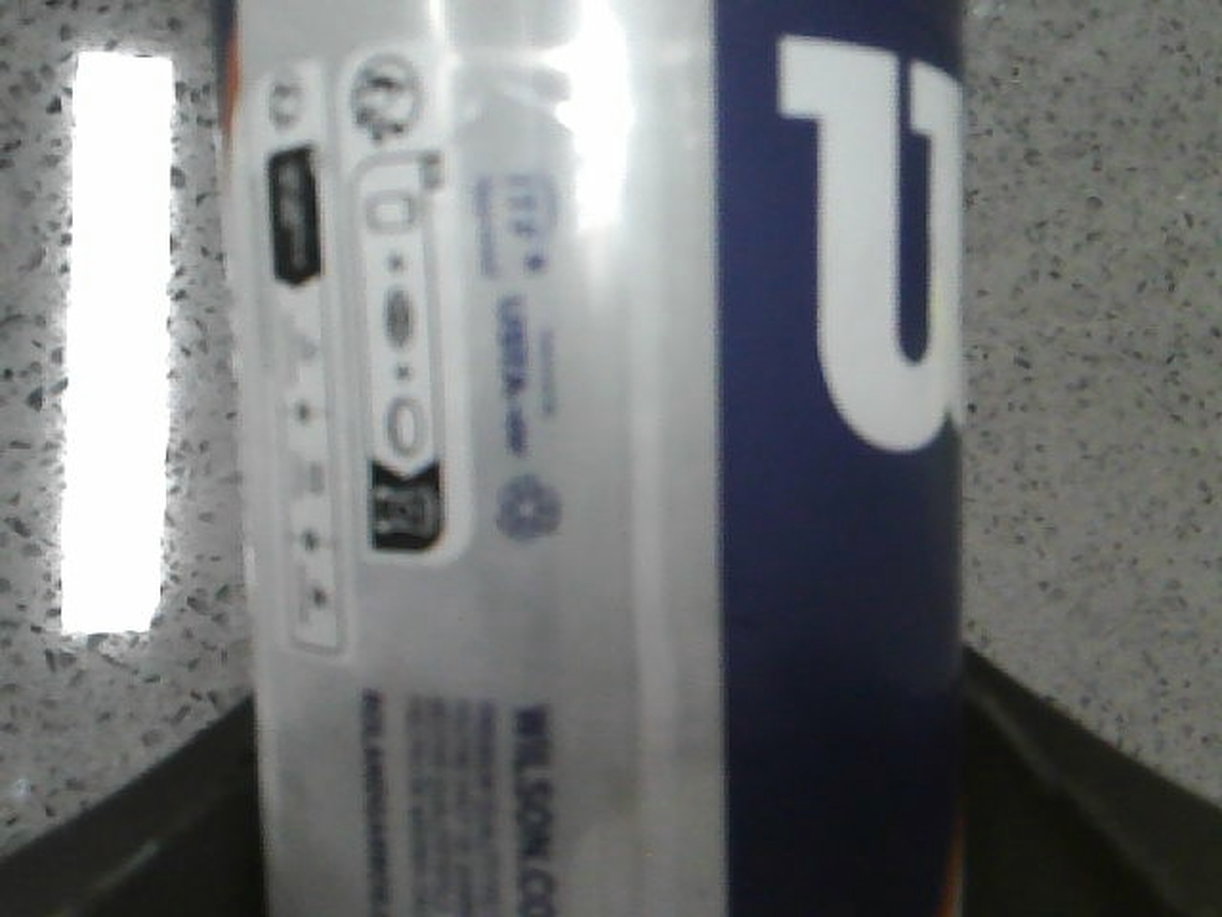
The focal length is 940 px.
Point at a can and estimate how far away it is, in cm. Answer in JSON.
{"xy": [594, 461], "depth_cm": 6.5}
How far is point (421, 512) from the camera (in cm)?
6.7
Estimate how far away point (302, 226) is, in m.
0.07
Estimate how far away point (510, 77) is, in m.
0.06
